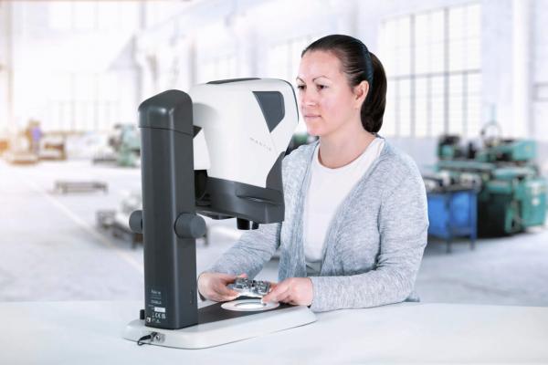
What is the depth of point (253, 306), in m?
1.686
